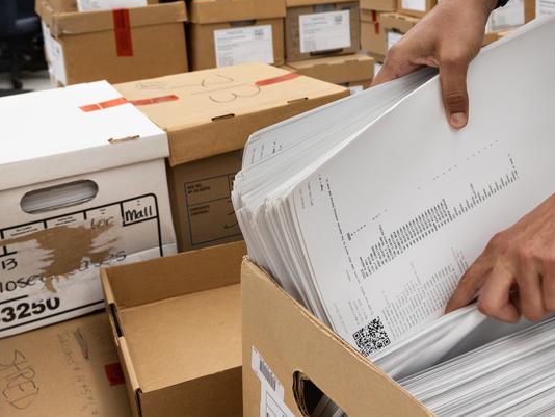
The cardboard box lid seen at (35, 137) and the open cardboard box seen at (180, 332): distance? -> approx. 0.31 metres
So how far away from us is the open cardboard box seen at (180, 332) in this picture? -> approx. 1.24 metres
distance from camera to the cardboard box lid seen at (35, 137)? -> approx. 1.23 metres
